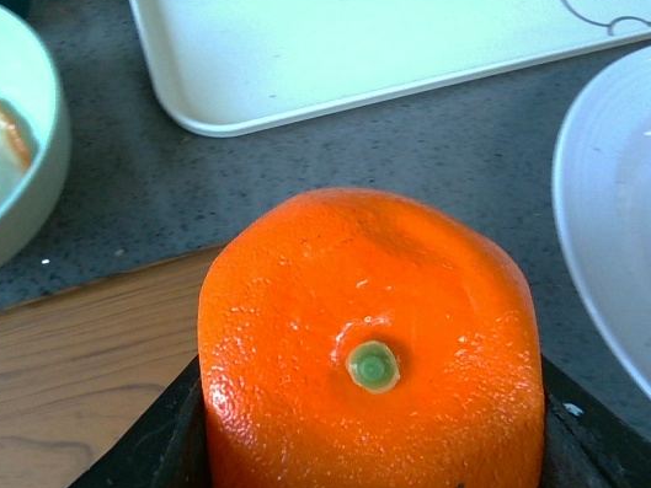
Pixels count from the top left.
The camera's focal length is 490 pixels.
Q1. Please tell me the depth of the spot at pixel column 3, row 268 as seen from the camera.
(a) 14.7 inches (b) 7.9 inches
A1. b

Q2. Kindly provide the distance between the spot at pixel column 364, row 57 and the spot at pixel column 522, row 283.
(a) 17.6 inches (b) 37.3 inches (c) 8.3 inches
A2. c

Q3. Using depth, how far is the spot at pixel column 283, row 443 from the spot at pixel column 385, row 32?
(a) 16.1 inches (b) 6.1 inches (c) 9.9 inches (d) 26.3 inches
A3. c

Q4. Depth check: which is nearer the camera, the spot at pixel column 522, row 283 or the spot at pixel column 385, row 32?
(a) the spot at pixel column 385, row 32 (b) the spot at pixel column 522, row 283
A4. b

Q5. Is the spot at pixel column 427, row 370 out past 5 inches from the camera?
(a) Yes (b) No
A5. b

